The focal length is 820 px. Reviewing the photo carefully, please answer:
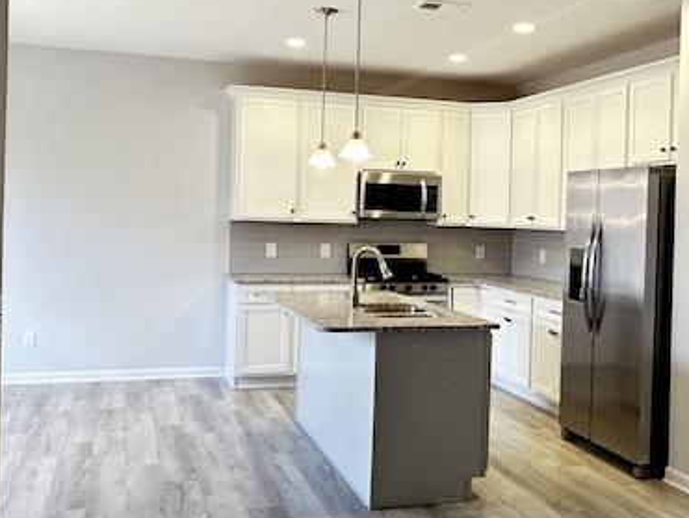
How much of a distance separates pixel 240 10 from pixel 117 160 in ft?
7.04

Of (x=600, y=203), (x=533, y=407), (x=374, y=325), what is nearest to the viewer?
(x=374, y=325)

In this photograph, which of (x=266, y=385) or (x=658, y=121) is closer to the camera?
(x=658, y=121)

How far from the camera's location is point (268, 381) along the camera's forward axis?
21.9 ft

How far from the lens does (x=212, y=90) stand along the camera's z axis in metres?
6.92

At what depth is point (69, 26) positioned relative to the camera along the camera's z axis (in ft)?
19.2

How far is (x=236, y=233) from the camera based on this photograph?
7023mm

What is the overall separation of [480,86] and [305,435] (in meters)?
4.03

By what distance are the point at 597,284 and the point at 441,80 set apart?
3.45m

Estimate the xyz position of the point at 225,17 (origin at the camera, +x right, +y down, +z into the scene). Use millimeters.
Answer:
(-759, -1557, 5312)

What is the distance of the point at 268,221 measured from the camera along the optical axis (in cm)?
700

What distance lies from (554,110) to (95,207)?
3.71 metres

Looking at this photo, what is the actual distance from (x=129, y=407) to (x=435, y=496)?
8.94ft

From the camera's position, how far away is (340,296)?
517cm

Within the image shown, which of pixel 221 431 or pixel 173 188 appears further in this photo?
pixel 173 188

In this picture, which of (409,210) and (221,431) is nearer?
(221,431)

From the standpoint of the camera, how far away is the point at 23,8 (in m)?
5.38

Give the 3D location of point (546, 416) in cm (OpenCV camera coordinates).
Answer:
(146, 114, 581)

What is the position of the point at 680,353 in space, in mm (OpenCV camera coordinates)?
(1782, 505, 4202)

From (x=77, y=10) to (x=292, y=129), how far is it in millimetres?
1976

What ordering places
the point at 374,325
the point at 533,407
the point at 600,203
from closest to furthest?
the point at 374,325, the point at 600,203, the point at 533,407

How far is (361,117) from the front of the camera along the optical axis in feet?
22.6

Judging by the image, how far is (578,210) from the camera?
195 inches
